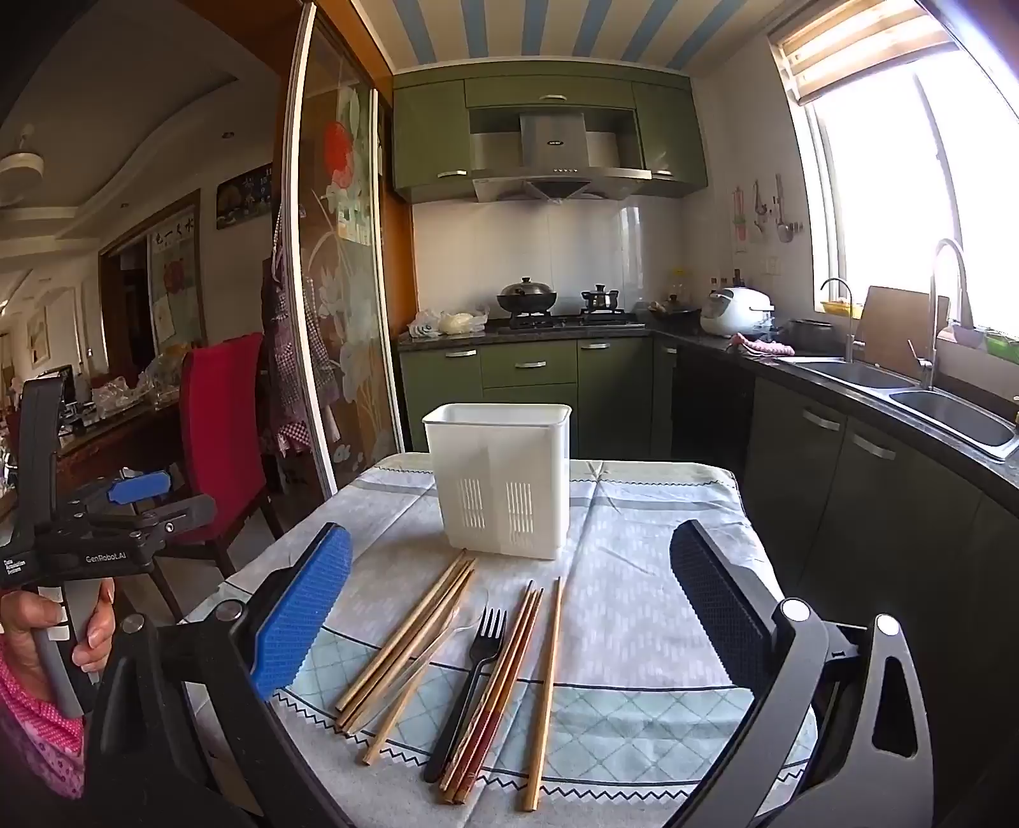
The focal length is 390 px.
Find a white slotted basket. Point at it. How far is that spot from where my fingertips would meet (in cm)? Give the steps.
Where the fingertips would meet: pixel (509, 528), depth ~ 12.9 cm
White slotted basket: pixel (500, 458), depth ~ 37.3 cm
Ahead = object depth - fingertip depth = 37.3 - 12.9 = 24.4 cm
Right of the fingertips ~ -0.6 cm
Down from the fingertips ~ -0.1 cm
Total distance = sqrt(ahead**2 + right**2 + down**2) = sqrt(24.4**2 + (-0.6)**2 + (-0.1)**2) = 24.4 cm
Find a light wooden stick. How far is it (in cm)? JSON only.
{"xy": [447, 576], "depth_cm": 38.5}
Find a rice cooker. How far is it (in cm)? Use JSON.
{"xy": [730, 311], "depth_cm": 136.4}
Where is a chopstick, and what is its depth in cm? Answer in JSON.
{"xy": [376, 685], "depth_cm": 25.0}
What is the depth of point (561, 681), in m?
0.252
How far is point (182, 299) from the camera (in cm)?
226.4
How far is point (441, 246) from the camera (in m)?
2.204
